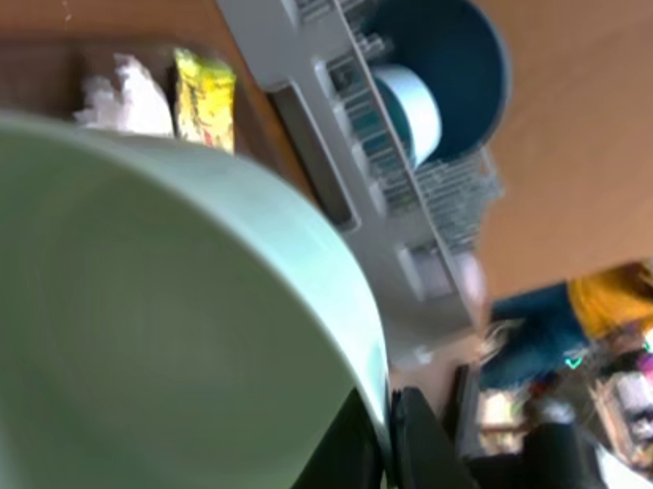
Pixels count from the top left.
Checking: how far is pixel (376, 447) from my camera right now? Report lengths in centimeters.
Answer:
Pixel (376, 447) sits about 7.1cm away.
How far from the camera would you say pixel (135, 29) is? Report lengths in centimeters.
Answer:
About 36.4cm.
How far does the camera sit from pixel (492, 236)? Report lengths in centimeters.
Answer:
That's 100.4cm.
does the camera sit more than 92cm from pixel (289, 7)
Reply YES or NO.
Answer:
NO
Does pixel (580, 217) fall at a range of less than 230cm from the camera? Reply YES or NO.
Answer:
YES
